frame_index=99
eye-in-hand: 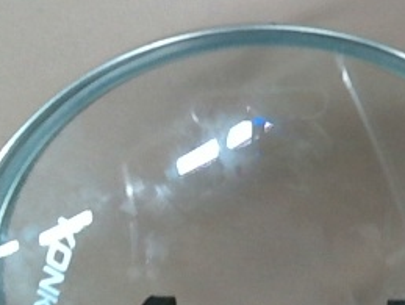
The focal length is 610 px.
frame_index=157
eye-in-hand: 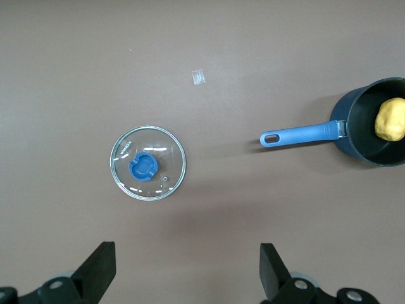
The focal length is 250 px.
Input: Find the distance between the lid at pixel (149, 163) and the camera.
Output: Approx. 20.3 inches.
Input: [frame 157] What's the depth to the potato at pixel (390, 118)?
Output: Approx. 19.3 inches.
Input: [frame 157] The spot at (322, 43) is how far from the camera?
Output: Approx. 20.8 inches.
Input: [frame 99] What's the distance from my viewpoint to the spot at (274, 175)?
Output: Approx. 12.2 inches.
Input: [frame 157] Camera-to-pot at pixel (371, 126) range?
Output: Approx. 21.2 inches.
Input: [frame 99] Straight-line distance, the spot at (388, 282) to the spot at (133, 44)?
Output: Approx. 7.4 inches.
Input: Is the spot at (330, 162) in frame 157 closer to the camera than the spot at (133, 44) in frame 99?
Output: No.
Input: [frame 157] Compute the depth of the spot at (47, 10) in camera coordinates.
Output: Approx. 20.6 inches.
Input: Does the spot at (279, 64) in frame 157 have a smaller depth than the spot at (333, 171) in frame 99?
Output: No.
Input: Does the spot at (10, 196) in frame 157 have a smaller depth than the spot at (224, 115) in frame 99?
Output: No.
